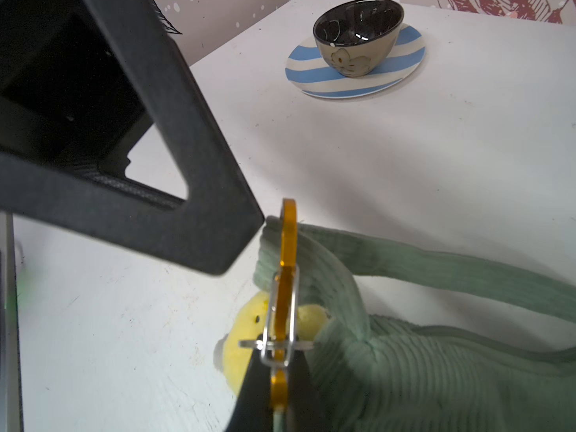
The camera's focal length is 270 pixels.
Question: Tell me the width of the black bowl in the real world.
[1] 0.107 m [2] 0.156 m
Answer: [1]

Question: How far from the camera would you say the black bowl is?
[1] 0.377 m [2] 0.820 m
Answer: [1]

